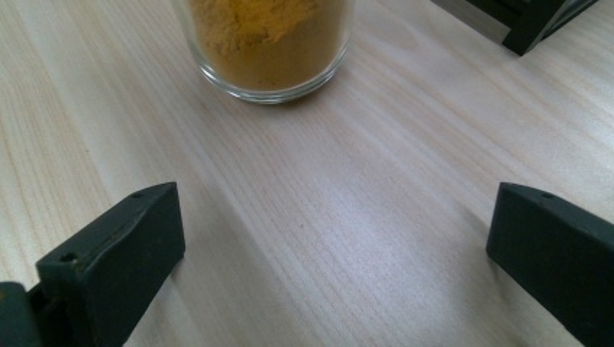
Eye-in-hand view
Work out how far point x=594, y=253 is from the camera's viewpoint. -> 6.6 cm
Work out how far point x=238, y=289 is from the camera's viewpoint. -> 12.3 cm
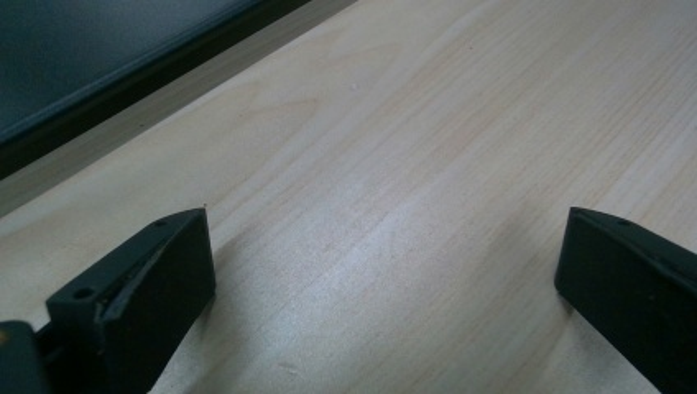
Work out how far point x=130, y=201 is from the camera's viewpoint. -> 14.2 cm
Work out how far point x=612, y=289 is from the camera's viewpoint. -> 7.7 cm
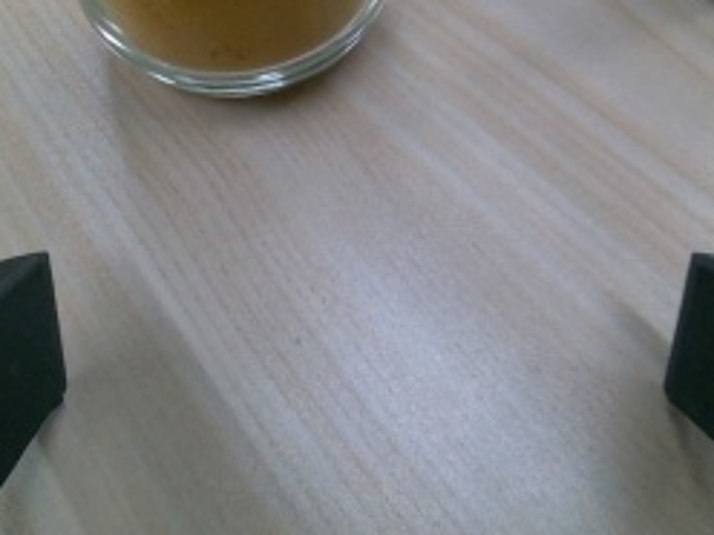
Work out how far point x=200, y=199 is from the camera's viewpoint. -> 14.9 cm
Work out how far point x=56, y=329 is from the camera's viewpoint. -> 9.4 cm
